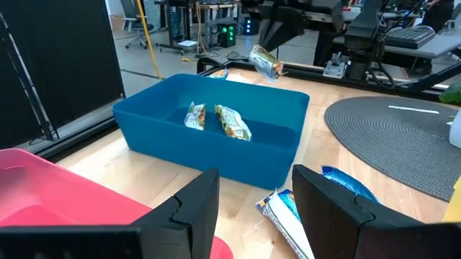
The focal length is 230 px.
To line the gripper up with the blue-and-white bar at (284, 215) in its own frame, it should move 4.0 cm to the right and 10.0 cm down.
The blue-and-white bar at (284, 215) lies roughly 14.1 cm from the fingertips.
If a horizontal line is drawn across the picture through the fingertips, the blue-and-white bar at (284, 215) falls below it.
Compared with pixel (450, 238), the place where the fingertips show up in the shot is higher.
